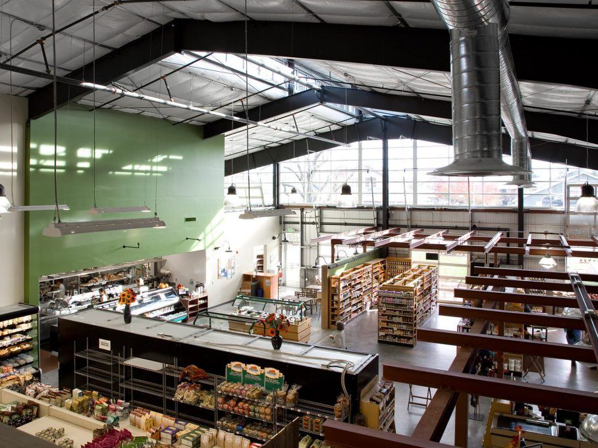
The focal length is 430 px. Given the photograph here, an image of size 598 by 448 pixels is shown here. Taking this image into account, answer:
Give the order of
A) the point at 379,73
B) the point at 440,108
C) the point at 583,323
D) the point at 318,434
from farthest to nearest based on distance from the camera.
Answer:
the point at 440,108
the point at 379,73
the point at 318,434
the point at 583,323

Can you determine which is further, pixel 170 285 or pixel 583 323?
pixel 170 285

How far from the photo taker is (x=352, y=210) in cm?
1992

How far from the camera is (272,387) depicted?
236 inches

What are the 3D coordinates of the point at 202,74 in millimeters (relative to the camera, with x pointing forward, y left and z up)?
(10808, 2387, 3718)

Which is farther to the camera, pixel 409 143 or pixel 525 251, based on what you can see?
pixel 409 143

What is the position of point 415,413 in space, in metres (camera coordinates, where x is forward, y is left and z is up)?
(8.31, -2.23, -3.64)

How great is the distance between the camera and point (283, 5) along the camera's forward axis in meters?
6.31

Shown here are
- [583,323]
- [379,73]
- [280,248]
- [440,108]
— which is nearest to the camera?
[583,323]

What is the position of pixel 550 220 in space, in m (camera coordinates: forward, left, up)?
(15.97, -9.32, 0.12)

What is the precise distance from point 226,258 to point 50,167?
7690 millimetres

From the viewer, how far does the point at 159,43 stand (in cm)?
855

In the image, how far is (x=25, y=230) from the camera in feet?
35.1

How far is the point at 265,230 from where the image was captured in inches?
789

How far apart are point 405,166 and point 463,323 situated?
9045mm

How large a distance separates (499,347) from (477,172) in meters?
1.47

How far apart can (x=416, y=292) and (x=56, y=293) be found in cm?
1050

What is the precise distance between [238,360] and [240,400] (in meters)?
0.56

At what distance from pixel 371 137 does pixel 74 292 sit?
1251 cm

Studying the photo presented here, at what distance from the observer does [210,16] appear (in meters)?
7.78

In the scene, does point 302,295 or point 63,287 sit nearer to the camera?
point 63,287

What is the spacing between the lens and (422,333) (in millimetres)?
2704

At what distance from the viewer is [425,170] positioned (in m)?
17.6
